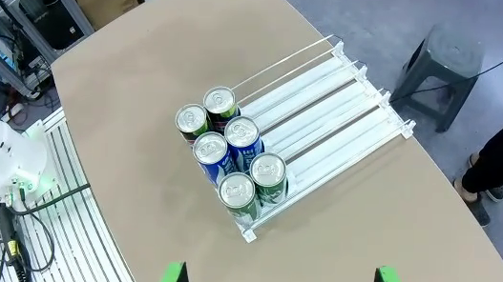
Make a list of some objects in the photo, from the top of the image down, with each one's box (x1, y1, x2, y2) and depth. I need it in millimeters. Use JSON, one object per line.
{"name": "gray plastic stool", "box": [390, 24, 484, 132], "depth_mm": 1253}
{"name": "white can rack", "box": [236, 41, 415, 242], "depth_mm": 655}
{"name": "green soda can", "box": [203, 87, 241, 134], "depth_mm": 534}
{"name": "black and green can", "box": [176, 104, 210, 147], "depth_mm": 531}
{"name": "blue soda can", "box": [224, 116, 264, 172], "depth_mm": 500}
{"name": "blue soda can", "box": [193, 131, 238, 186], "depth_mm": 493}
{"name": "black and green can", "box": [250, 152, 288, 205], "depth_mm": 483}
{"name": "black and green can", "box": [219, 172, 261, 228], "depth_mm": 475}

